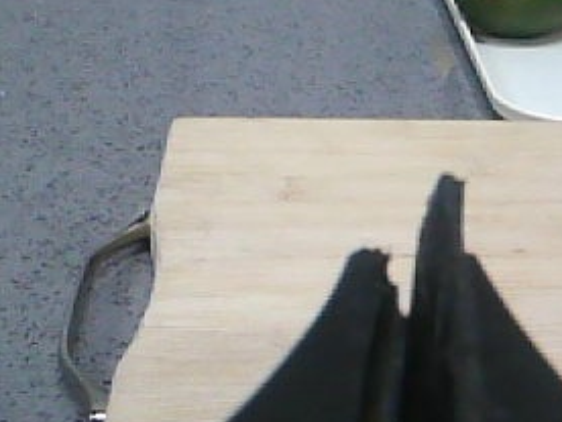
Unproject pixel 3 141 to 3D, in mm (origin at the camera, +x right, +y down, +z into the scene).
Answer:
(-114, -30, 437)

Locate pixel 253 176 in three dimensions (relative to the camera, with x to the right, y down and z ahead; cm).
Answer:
(-1.0, -1.3, 37.9)

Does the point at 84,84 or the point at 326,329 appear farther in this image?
the point at 84,84

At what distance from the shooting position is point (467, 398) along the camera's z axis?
8.3 cm

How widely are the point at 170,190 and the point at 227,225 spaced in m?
0.032

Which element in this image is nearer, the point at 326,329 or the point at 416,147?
the point at 326,329

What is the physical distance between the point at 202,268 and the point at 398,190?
84 mm

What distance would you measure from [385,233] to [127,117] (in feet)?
0.537

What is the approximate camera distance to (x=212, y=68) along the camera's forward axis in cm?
51.3

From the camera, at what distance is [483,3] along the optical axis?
1.739 feet

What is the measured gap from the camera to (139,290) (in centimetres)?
33.9

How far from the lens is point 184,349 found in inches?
11.41

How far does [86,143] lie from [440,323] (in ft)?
1.153

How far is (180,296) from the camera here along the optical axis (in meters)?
0.312

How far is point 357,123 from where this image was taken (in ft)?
1.374

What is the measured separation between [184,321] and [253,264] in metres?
0.035

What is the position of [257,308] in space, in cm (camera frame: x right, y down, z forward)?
(-0.6, 2.9, 30.5)

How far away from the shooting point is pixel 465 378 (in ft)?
0.280

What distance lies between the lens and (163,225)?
0.346 m

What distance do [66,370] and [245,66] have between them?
252 millimetres

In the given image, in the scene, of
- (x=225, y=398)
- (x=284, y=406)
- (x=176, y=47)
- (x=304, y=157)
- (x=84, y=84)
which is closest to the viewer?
(x=284, y=406)

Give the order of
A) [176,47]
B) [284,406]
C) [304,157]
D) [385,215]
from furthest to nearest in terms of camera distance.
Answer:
[176,47] > [304,157] > [385,215] > [284,406]
